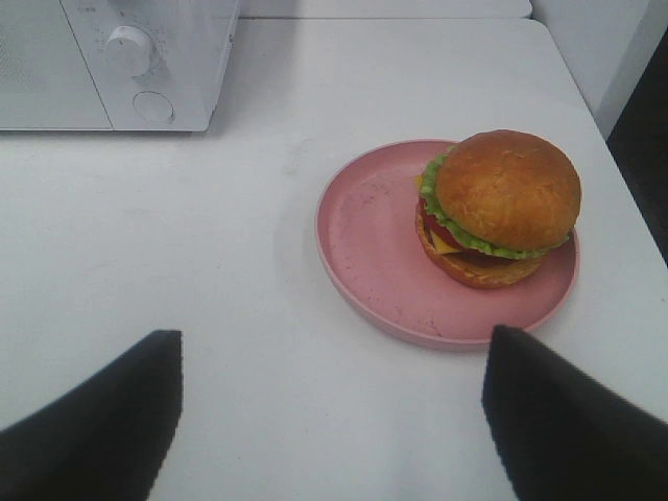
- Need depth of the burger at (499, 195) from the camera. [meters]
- Roughly 0.351 m.
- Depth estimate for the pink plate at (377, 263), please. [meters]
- Roughly 0.421 m from the viewpoint.
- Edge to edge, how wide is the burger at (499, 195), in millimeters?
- It measures about 120 mm.
